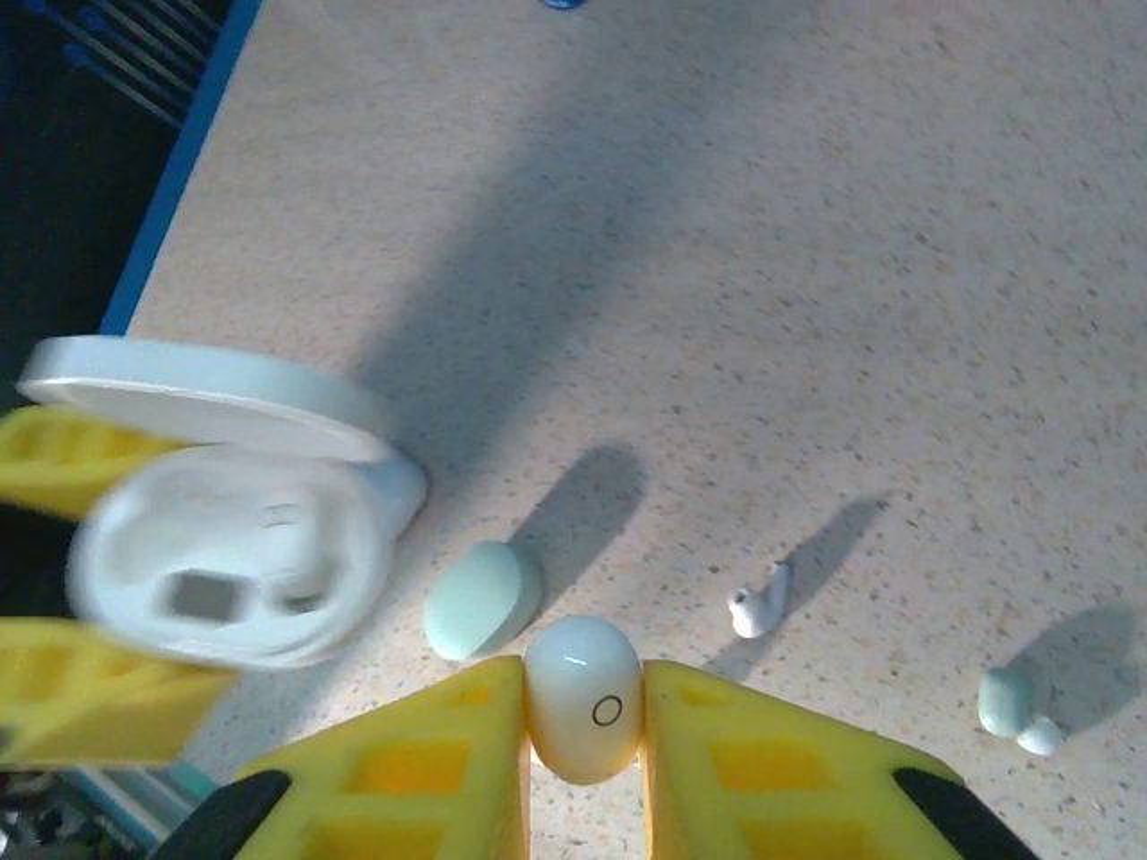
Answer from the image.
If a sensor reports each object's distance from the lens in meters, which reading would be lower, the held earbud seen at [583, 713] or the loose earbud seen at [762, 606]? the held earbud
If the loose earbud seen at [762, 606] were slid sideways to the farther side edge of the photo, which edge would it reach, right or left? left
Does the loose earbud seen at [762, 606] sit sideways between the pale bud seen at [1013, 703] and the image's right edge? no
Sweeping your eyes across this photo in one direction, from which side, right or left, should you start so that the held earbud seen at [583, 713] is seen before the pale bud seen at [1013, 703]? left
